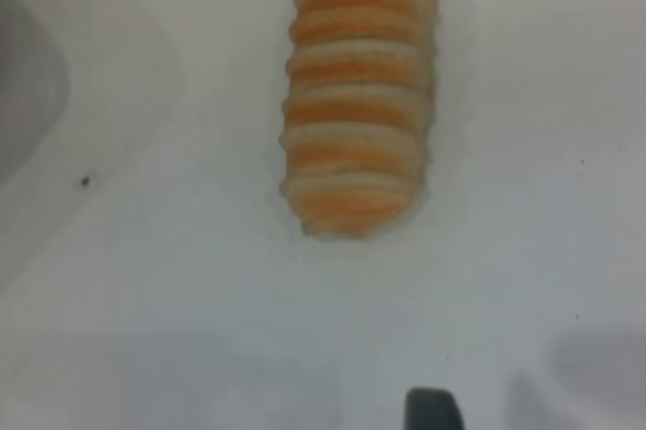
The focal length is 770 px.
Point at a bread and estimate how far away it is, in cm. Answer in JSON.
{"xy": [357, 88], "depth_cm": 31.1}
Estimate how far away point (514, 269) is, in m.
0.32
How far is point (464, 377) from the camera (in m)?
0.32
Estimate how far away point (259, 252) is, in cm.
35.3
